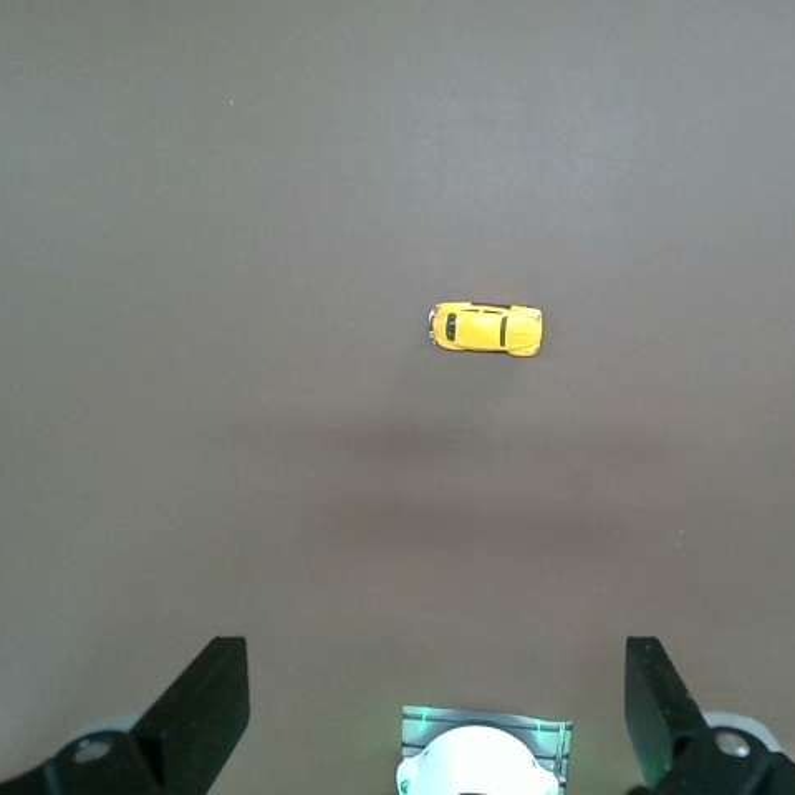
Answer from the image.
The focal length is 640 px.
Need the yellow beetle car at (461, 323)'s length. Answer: approx. 4.3 inches
